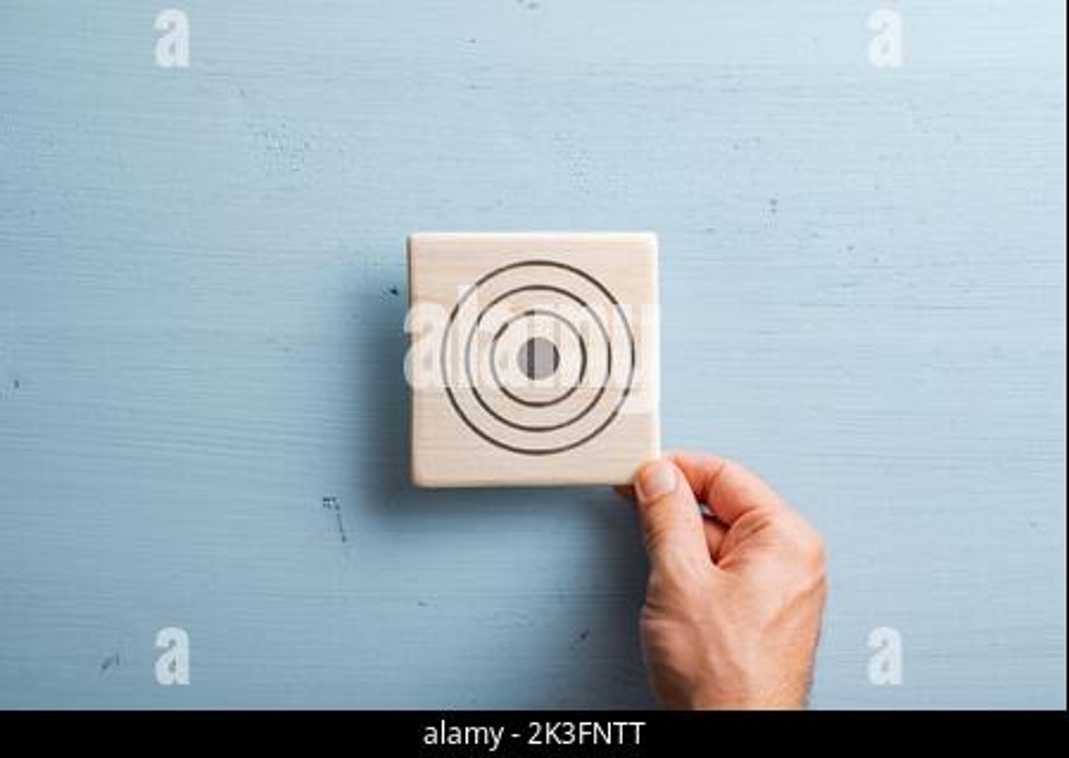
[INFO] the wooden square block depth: 794 mm
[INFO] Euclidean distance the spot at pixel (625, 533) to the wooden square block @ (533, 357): 108 mm
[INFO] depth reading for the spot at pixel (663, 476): 797 mm
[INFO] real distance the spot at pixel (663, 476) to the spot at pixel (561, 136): 177 mm
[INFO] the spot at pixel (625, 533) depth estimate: 836 mm
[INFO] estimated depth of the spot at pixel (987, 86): 839 mm
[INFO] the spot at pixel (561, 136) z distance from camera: 825 mm
